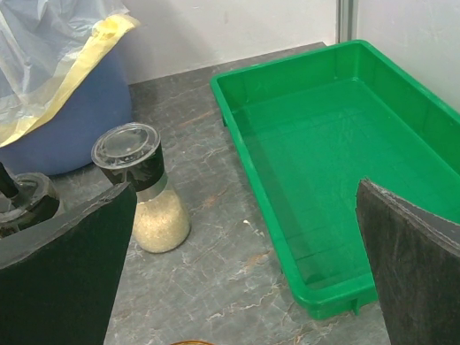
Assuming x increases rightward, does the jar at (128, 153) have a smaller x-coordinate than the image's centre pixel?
yes

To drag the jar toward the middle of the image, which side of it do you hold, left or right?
right

